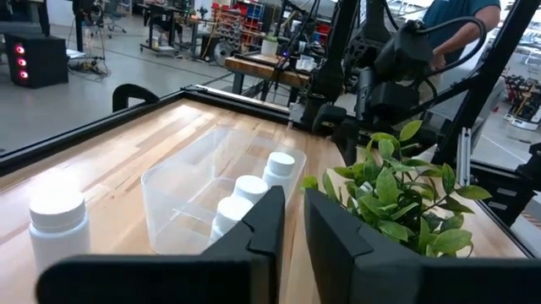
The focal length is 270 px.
The distance between the lens and the spot at pixel (x=437, y=172) is 251 millimetres.
The real-world distance between the spot at pixel (x=437, y=172) and the spot at pixel (x=253, y=249) is approximately 246 millimetres.
The actual distance between the spot at pixel (x=273, y=67) and the spot at pixel (x=336, y=19) is close to 1171 millimetres.
The actual distance between the spot at pixel (x=65, y=95) and the spot at pixel (x=89, y=73) is close to 937 millimetres.
The distance from the camera to the spot at pixel (x=273, y=67) comes out to 1761 millimetres.
In this photo, of the spot at pixel (x=253, y=249) and the spot at pixel (x=65, y=95), the more distant one is the spot at pixel (x=65, y=95).
The additional distance from the camera to the spot at pixel (x=89, y=73), beyond the spot at pixel (x=336, y=19), is 2965 millimetres.
The distance between the lens and the spot at pixel (x=249, y=169) is 483 millimetres.
